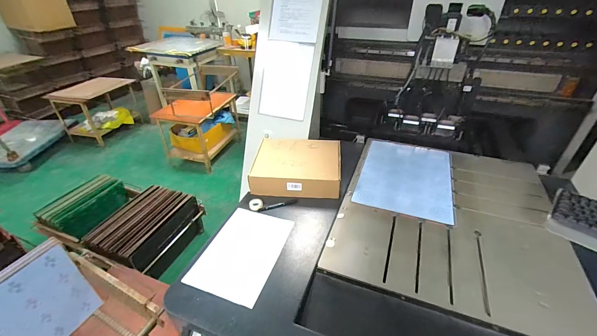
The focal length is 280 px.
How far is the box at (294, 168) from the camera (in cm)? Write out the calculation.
Opposite edges: (247, 175), (341, 178)
Real size ≈ 36.0 cm
Size in pixels = √((341 - 247)² + (178 - 175)²) = 94 px
Distance from the camera = focal length × real size / size in pixels = 280 × 36.0 / 94 = 107.2 cm
